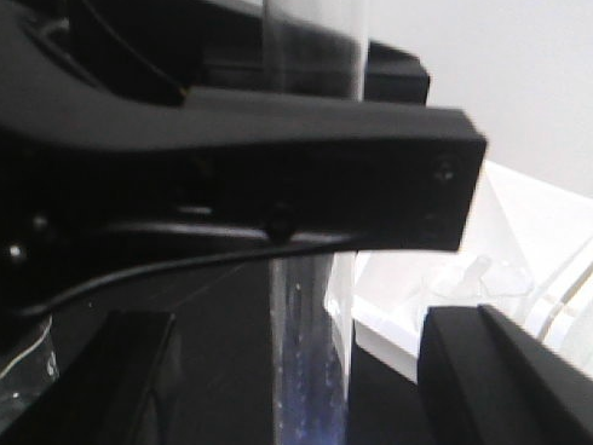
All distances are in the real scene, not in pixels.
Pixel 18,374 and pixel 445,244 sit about 413 mm from each other.
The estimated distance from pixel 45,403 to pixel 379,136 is 58 mm.
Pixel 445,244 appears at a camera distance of 90 mm.
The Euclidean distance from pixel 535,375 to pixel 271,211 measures 44 mm.
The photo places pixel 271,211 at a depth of 81 mm.
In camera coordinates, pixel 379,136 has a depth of 78 mm.
